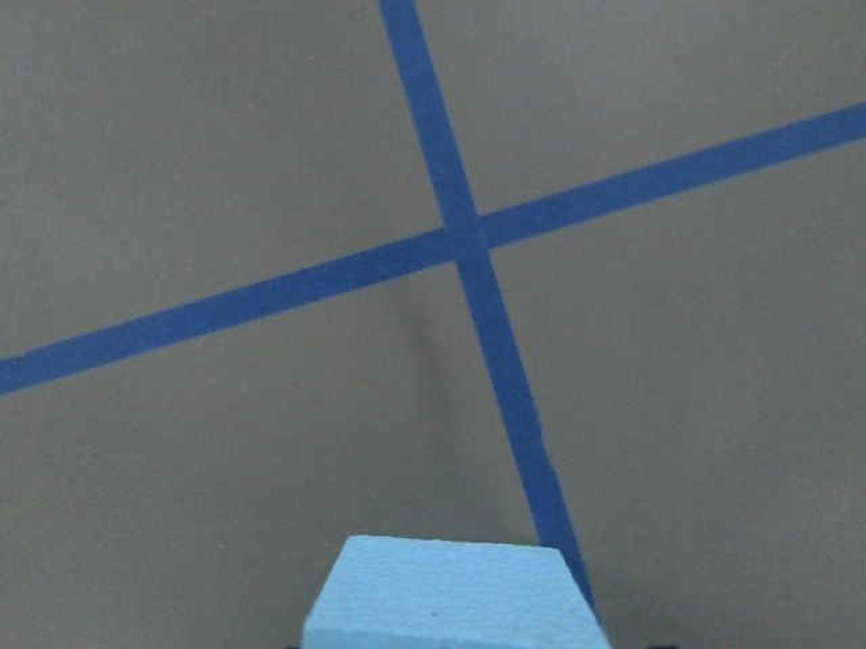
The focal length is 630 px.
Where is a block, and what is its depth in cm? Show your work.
Position in the image: (395, 594)
Edge pixels: (321, 592), (579, 592)
Apparent size = 579 - 321 = 258 px
Real size ≈ 5.9 cm
Distance = focal length × real size / apparent size = 630 × 5.9 / 258 = 14.4 cm
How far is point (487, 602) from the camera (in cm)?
13.6
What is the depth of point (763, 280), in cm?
18.0
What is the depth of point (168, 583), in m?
0.178
